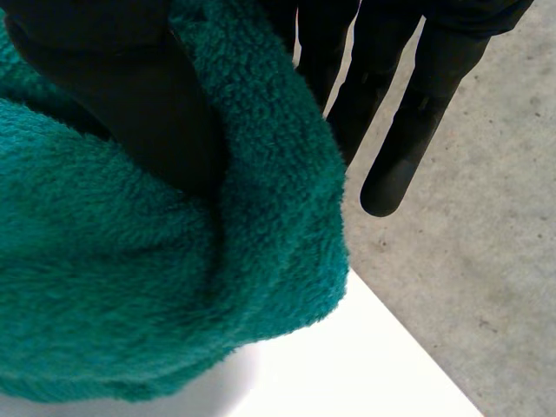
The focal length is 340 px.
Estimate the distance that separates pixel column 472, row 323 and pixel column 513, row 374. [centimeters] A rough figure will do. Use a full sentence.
Pixel column 513, row 374 lies at a distance from pixel column 472, row 323 of about 9 cm.
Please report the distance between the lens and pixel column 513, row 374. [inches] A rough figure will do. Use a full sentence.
In camera coordinates, pixel column 513, row 374 has a depth of 21 in.
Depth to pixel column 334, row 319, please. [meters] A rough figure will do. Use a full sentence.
Seen from the camera, pixel column 334, row 319 lies at a depth of 0.45 m.
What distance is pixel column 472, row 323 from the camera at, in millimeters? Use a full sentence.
Along the camera's viewing axis, pixel column 472, row 323 is 567 mm out.
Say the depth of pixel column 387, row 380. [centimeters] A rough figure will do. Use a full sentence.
The distance between the lens and pixel column 387, row 380 is 42 cm.
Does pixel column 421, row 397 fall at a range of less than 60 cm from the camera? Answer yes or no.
yes
